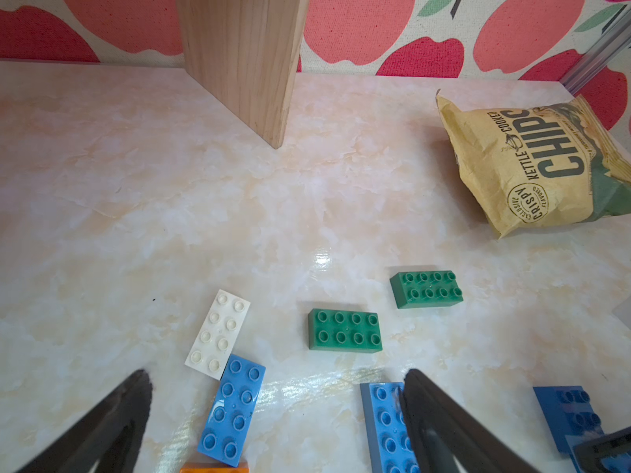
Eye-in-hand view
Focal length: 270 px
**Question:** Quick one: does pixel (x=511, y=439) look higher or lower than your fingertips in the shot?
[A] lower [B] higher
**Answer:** A

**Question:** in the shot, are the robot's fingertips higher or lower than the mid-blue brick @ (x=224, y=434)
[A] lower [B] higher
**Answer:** B

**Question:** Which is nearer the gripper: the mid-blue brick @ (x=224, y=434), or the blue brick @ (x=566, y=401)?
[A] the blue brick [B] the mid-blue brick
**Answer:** B

